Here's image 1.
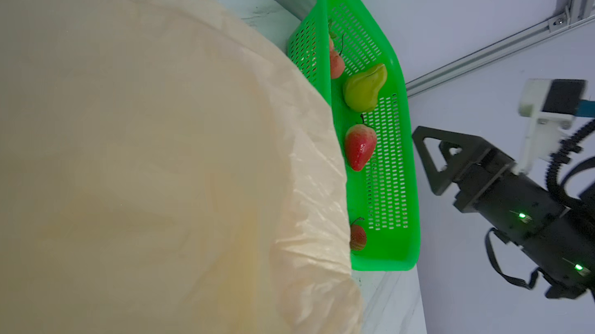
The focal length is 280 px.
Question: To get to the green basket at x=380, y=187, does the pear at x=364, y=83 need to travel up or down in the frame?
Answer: down

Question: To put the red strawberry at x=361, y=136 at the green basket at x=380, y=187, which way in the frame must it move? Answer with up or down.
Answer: down

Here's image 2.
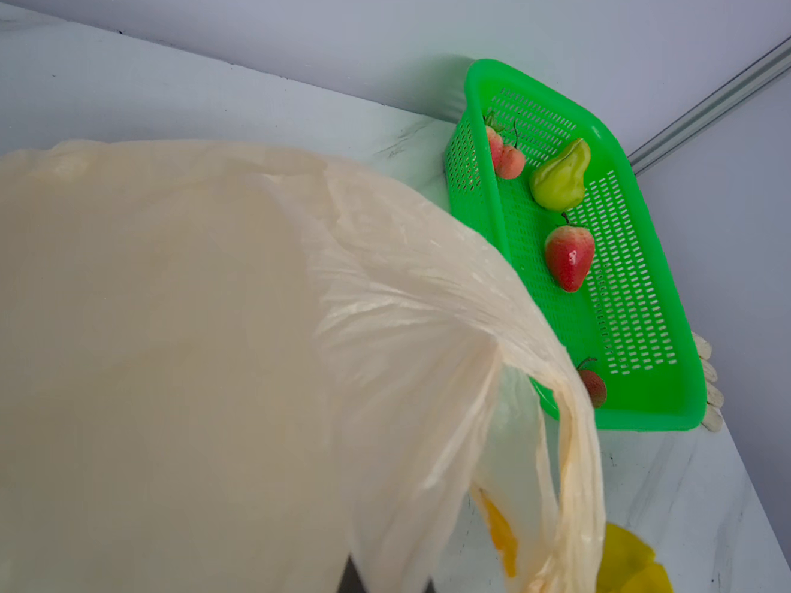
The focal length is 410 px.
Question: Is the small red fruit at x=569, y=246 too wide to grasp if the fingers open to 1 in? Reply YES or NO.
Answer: YES

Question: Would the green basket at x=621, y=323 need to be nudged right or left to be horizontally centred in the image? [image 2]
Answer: left

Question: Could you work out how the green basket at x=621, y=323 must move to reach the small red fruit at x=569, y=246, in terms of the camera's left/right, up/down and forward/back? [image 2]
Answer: left: 2.6 in / up: 3.4 in / back: 0.3 in

